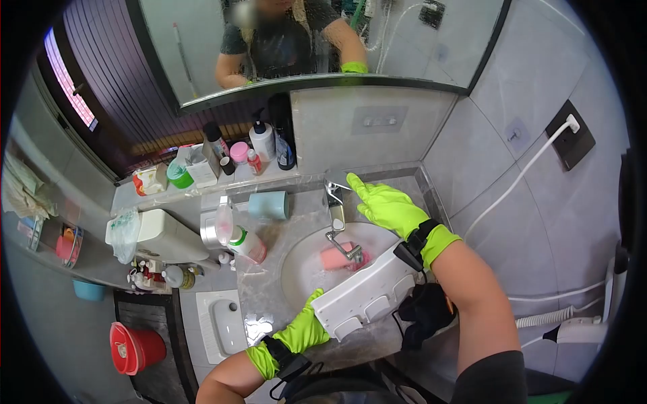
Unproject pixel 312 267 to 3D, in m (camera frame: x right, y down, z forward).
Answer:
(-0.022, 0.222, 0.658)

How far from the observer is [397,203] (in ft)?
1.228

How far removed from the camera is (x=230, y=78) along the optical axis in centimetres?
61.0

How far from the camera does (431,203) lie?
584 millimetres

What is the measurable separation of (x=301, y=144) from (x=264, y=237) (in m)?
0.272

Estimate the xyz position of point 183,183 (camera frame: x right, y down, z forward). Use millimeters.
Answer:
(-412, -49, 534)

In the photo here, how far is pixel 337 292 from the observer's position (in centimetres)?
37.3

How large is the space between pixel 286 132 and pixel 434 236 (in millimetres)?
423

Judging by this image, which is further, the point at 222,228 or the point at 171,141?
the point at 171,141

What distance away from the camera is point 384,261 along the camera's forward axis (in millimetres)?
388

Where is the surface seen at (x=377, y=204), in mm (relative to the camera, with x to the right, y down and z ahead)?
(114, 8, 397)

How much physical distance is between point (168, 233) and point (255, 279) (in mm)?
354

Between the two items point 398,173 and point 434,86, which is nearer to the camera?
point 434,86

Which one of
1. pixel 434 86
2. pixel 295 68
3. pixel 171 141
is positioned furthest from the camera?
pixel 295 68

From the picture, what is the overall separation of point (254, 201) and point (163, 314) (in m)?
1.363

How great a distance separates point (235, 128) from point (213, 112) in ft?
0.297

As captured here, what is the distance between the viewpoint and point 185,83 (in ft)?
3.638

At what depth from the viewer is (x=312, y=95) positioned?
13.80 inches

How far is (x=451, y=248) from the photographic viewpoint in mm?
268

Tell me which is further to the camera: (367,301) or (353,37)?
(353,37)

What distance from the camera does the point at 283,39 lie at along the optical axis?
587 mm

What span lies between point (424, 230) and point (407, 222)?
35mm

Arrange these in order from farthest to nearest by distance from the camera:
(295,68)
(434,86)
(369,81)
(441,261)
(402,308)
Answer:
(295,68)
(402,308)
(369,81)
(434,86)
(441,261)
